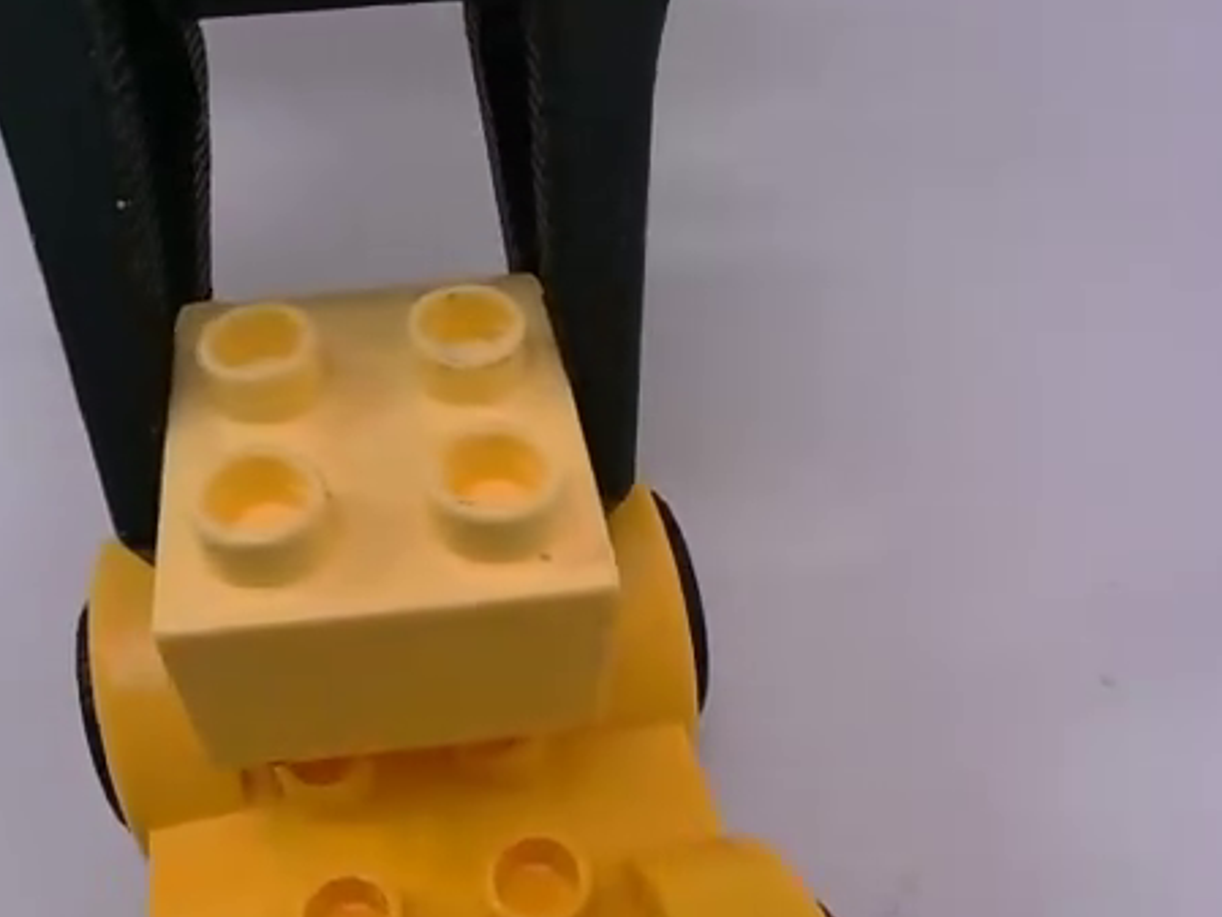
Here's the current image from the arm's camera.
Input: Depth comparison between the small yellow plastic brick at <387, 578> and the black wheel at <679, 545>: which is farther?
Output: the black wheel
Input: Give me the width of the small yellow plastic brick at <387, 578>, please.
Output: 3.2 cm
